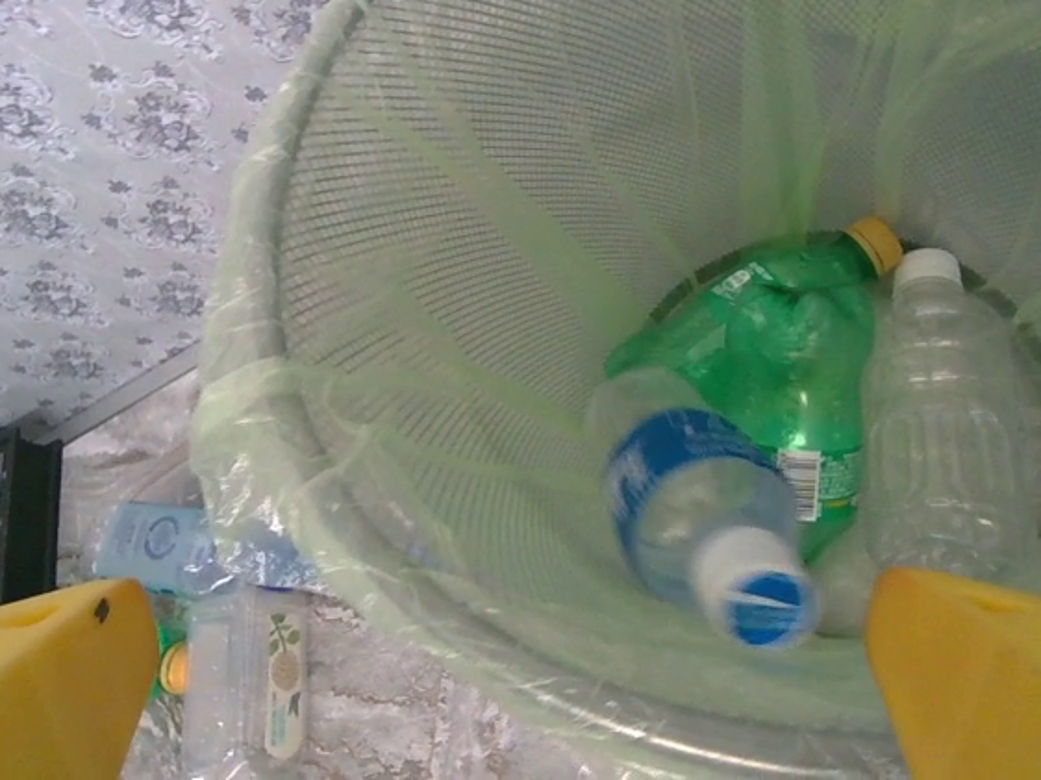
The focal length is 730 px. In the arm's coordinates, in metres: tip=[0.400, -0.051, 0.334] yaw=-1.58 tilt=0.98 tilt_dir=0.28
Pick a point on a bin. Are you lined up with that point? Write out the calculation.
Bin: at (334, 503)
Spot straight below the gripper: (605, 635)
Error right in the picture ≈ -0.050 m
Error up in the picture ≈ 0.027 m
Picture right, in the arm's axes = (cos(yaw), sin(yaw)) = (cos(-1.58), sin(-1.58)) = (-0.009, -1.000)
Picture up, in the arm's axes = (-sin(yaw), cos(yaw)) = (1.000, -0.009)
Move = error right · picture right + error up · picture up = -0.050 · (-0.009, -1.000) + 0.027 · (1.000, -0.009) = (0.027, 0.050) m
Target = tip + move = (0.400, -0.051) + (0.027, 0.050) = (0.427, -0.001) m
Distance to move = √(0.027² + 0.050²) = 0.057 m
Lined up (within 0.02 m)? 0.057 ≥ 0.02, so no
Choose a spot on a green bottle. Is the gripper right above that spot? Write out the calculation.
Green bottle: at (769, 336)
Spot straight below the gripper: (605, 635)
Error right in the picture ≈ 0.032 m
Error up in the picture ≈ 0.153 m
Picture right, in the arm's axes = (cos(yaw), sin(yaw)) = (cos(-1.58), sin(-1.58)) = (-0.009, -1.000)
Picture up, in the arm's axes = (-sin(yaw), cos(yaw)) = (1.000, -0.009)
Move = error right · picture right + error up · picture up = 0.032 · (-0.009, -1.000) + 0.153 · (1.000, -0.009) = (0.153, -0.033) m
Target = tip + move = (0.400, -0.051) + (0.153, -0.033) = (0.553, -0.084) m
Distance to move = √(0.153² + (-0.033)²) = 0.157 m
Lined up (within 0.02 m)? 0.157 ≥ 0.02, so no
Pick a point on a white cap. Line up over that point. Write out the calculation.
White cap: at (928, 267)
Spot straight below the gripper: (605, 635)
Error right in the picture ≈ 0.113 m
Error up in the picture ≈ 0.185 m
Picture right, in the arm's axes = (cos(yaw), sin(yaw)) = (cos(-1.58), sin(-1.58)) = (-0.009, -1.000)
Picture up, in the arm's axes = (-sin(yaw), cos(yaw)) = (1.000, -0.009)
Move = error right · picture right + error up · picture up = 0.113 · (-0.009, -1.000) + 0.185 · (1.000, -0.009) = (0.184, -0.115) m
Target = tip + move = (0.400, -0.051) + (0.184, -0.115) = (0.584, -0.166) m
Distance to move = √(0.184² + (-0.115)²) = 0.217 m
Lined up before moving (within 0.02 m)? 0.217 ≥ 0.02, so no
